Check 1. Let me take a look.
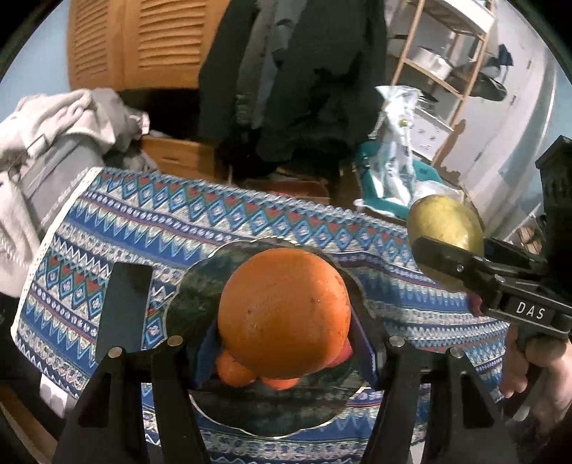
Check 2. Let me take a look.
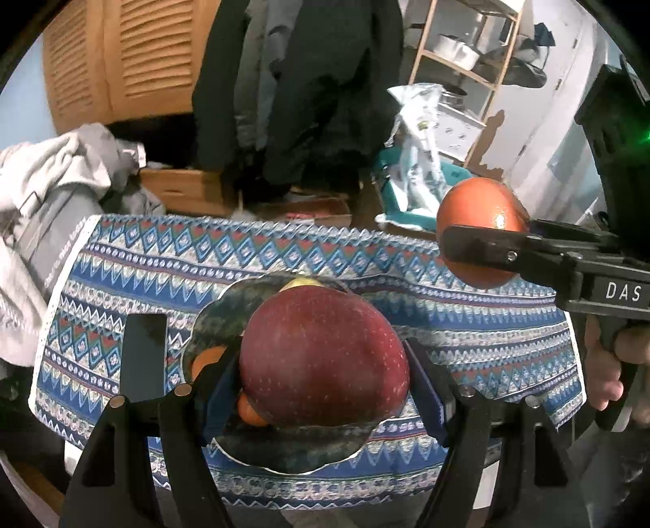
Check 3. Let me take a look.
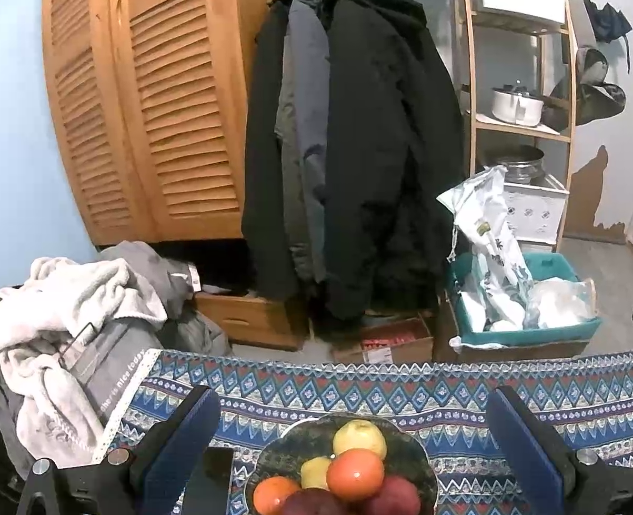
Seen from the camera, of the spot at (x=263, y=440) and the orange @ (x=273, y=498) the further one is the spot at (x=263, y=440).
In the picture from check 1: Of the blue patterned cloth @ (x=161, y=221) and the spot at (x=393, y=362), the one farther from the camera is the blue patterned cloth @ (x=161, y=221).
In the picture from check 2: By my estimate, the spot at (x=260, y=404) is 8.0 cm from the camera.
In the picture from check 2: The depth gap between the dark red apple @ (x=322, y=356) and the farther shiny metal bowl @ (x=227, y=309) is 24.3 cm.
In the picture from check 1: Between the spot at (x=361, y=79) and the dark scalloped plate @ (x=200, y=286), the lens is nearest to the dark scalloped plate @ (x=200, y=286).
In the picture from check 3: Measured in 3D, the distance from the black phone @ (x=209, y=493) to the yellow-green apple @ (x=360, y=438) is 24.0 cm.
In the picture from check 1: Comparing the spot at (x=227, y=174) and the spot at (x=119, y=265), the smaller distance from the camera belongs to the spot at (x=119, y=265).
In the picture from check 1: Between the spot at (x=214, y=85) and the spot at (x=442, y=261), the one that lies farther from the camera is the spot at (x=214, y=85).
